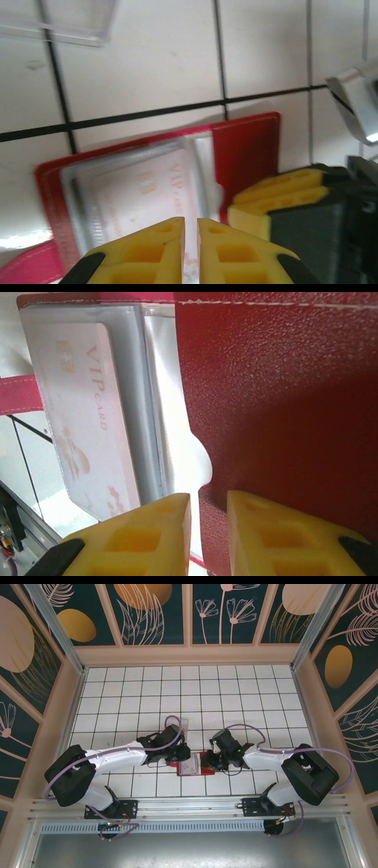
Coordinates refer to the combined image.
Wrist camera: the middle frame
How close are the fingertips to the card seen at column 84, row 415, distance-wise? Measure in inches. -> approximately 2.3 inches
